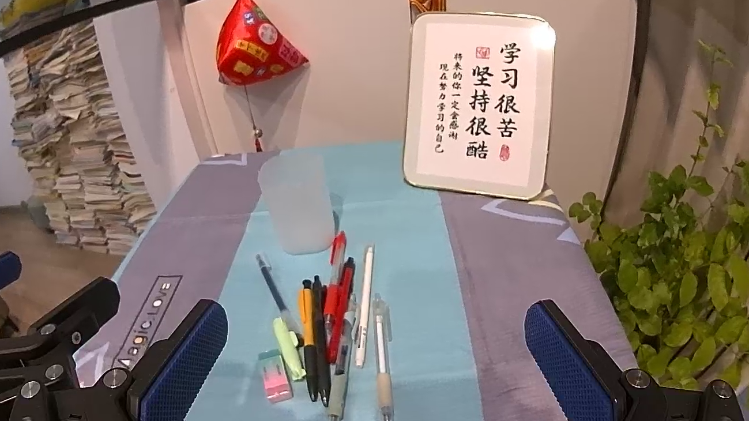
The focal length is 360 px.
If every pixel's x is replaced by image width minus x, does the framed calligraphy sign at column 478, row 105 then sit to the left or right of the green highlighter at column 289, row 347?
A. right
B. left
B.
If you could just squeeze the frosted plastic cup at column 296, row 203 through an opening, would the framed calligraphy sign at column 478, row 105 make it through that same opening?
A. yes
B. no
B.
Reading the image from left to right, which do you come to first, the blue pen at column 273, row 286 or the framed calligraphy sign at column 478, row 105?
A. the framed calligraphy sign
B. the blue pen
B.
